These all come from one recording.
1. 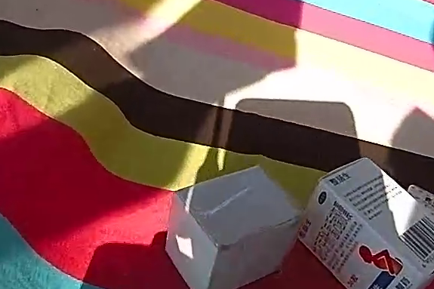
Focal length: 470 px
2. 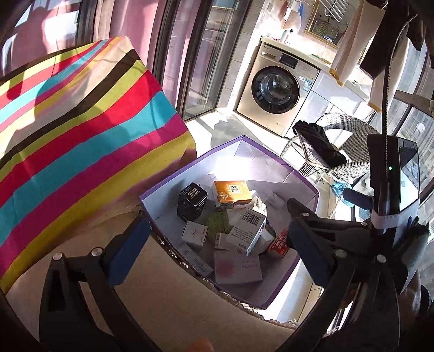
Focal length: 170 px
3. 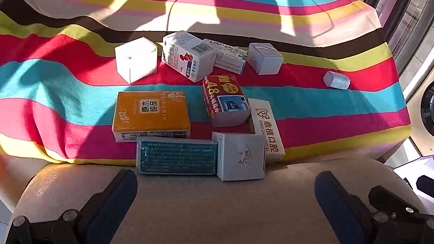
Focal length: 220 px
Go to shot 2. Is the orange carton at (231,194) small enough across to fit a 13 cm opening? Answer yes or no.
Yes
